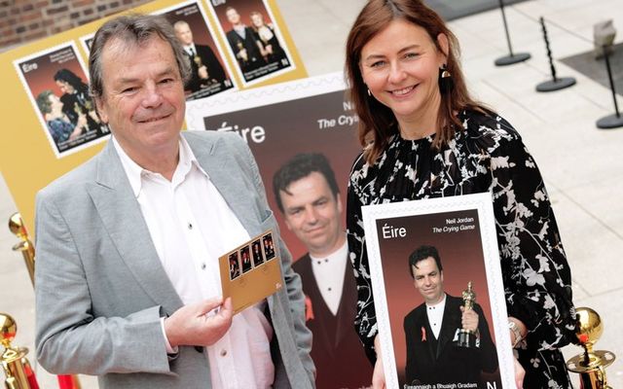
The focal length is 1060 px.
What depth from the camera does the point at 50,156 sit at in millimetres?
4621

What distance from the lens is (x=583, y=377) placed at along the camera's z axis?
11.0 feet

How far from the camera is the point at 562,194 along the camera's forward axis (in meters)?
7.17

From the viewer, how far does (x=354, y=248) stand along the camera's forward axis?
9.89 feet

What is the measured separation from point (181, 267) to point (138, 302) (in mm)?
151

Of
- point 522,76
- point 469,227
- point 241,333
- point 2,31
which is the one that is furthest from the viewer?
point 2,31

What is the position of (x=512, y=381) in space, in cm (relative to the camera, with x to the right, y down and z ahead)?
(48, 45, 255)

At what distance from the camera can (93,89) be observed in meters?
2.95

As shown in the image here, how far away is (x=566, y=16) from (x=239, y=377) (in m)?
8.59

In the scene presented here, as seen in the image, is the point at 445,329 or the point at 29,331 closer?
the point at 445,329

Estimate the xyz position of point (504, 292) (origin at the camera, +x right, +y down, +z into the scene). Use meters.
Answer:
(0.49, 0.25, 2.71)

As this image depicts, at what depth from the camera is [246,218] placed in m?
3.08

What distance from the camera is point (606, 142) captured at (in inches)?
305

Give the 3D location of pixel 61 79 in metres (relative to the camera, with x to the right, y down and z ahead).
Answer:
(-1.10, -0.51, 4.68)

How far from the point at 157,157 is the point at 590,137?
554cm

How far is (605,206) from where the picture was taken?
6.79m

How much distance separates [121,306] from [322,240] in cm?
169

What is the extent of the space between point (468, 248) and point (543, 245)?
0.23 m

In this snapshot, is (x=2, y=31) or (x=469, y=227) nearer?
(x=469, y=227)

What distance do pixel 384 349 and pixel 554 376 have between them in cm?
50

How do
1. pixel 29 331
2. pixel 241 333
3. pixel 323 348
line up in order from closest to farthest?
pixel 241 333 → pixel 323 348 → pixel 29 331

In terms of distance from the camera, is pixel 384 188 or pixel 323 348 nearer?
pixel 384 188

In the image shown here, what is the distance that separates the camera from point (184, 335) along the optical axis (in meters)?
2.85
